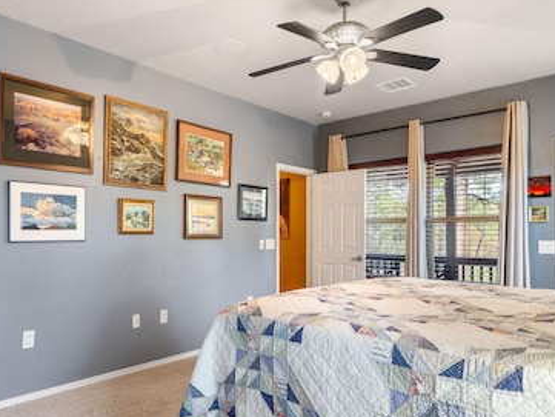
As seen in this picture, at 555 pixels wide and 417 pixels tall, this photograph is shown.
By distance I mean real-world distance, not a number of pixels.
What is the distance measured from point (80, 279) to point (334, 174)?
3342 mm

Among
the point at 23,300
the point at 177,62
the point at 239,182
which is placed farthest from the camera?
the point at 239,182

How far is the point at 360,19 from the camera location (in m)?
3.01

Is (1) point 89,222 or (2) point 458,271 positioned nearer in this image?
(1) point 89,222

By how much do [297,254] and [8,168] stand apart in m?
4.42

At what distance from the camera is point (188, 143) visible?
397cm

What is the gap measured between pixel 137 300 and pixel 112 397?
0.86 m

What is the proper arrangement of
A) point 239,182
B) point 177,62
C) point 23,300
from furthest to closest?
point 239,182 > point 177,62 > point 23,300

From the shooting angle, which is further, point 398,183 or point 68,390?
point 398,183

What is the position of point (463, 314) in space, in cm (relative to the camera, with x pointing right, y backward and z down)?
(74, -177, 44)

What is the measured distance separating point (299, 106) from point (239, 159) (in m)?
0.98

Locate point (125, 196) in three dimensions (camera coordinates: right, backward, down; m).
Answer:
(-1.31, -3.41, -0.10)

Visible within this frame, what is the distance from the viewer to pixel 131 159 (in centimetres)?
346

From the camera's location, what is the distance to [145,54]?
11.2 feet

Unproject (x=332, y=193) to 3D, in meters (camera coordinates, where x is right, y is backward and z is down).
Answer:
(0.66, -5.34, -0.17)

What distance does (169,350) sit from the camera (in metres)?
3.69

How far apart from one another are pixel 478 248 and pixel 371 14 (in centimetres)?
269

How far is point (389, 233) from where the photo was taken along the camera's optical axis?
5.03 m

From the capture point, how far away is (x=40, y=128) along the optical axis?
9.36 ft

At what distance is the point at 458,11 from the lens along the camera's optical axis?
2977 millimetres

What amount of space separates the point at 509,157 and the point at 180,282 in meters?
3.34

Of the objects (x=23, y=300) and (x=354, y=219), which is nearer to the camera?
(x=23, y=300)

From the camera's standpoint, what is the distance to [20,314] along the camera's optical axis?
268 cm
